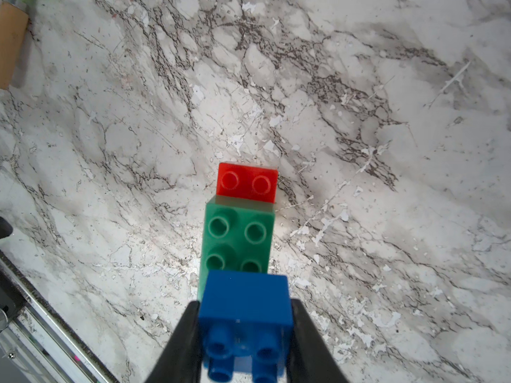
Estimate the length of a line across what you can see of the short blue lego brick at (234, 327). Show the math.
Real size ≈ 3.1 cm
Edge pixels: (199, 324), (291, 333)
Apparent size = √((291 − 199)² + (333 − 324)²) = 92 px
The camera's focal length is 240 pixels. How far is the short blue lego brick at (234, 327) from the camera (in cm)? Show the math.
Depth = focal length × real size / apparent size = 240 × 3.1 / 92 = 8.1 cm
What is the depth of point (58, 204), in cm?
28.0
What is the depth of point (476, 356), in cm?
22.5
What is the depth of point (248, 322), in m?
0.078
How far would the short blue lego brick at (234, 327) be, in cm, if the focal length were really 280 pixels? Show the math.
Depth = focal length × real size / apparent size = 280 × 3.1 / 92 = 9.4 cm
